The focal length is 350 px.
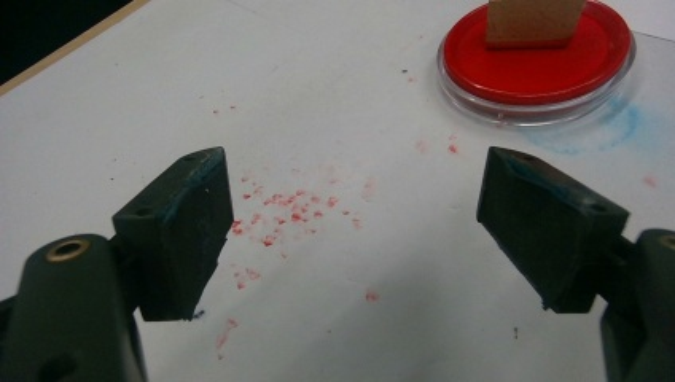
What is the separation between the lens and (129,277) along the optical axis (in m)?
0.070

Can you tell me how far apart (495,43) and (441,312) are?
124 mm

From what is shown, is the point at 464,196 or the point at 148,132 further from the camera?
the point at 148,132

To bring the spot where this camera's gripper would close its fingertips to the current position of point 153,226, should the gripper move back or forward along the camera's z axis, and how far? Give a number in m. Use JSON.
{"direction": "back", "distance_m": 0.039}

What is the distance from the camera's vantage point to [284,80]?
0.218 metres

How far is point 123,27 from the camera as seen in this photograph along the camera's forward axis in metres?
0.337

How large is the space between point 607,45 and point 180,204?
179 millimetres

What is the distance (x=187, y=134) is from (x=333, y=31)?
118mm

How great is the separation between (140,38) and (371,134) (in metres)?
0.263

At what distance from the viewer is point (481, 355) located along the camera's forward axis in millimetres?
109

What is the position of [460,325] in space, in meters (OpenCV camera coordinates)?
(0.041, 0.045, 0.115)

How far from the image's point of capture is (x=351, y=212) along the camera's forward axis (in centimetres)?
15.2

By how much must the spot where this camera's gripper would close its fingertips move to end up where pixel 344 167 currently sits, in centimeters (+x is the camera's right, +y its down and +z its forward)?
(-0.1, -0.7, 5.9)

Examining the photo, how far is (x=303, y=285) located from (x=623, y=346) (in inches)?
3.96

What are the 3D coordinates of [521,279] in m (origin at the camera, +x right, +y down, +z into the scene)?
(0.063, 0.030, 0.118)

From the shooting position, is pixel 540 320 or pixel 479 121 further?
pixel 479 121

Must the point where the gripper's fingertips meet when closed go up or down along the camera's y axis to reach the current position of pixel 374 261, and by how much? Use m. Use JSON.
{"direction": "down", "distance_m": 0.032}

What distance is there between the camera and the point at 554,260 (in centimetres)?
7.8

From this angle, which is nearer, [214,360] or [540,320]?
[540,320]

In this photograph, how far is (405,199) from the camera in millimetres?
148

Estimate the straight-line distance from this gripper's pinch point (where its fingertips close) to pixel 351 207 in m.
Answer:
0.047

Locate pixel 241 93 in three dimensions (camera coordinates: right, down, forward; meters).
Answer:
(-0.063, -0.064, 0.224)

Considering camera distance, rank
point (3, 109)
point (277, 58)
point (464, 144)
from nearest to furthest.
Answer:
point (464, 144), point (277, 58), point (3, 109)

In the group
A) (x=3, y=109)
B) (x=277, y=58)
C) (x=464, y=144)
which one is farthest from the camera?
(x=3, y=109)

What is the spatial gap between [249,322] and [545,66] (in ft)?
0.543

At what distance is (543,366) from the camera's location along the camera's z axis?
0.337 ft

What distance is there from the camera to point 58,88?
0.991 feet
